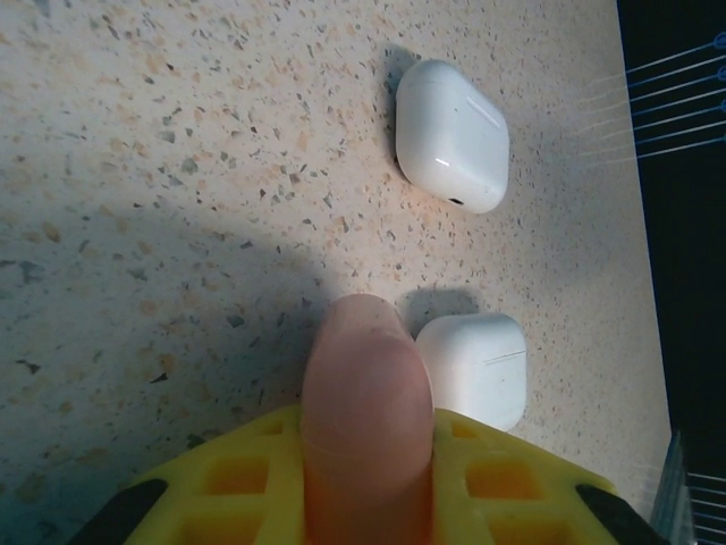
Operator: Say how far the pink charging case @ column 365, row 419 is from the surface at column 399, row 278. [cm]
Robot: 8.6
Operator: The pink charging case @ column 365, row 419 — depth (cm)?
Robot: 6.4
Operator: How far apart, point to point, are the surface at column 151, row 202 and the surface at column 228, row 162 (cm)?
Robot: 2.1
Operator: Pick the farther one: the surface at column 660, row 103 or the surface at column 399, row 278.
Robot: surface at column 660, row 103
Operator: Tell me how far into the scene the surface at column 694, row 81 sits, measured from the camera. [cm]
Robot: 52.4
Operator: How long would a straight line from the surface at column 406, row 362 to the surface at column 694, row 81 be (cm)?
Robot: 64.7
